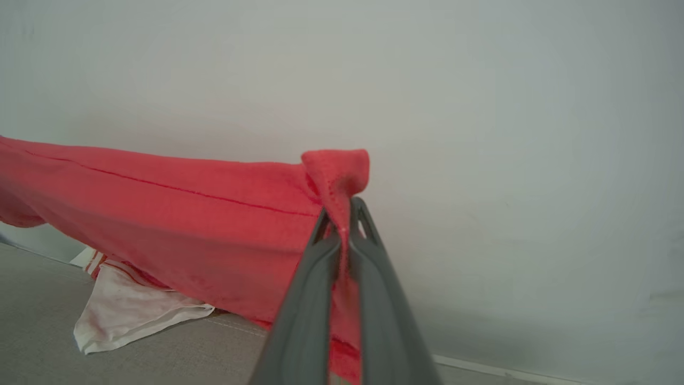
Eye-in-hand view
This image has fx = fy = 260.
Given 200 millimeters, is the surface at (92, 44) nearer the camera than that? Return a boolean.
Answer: false
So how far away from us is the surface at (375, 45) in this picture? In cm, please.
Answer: 21.0 centimeters or so.
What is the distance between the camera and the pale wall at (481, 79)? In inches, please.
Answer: Its depth is about 8.3 inches.
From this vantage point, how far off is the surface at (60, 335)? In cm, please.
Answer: 25.7 centimeters or so.
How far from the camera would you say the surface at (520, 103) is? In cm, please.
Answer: It's about 21.6 centimeters away.
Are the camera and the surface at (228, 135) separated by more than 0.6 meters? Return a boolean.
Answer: false
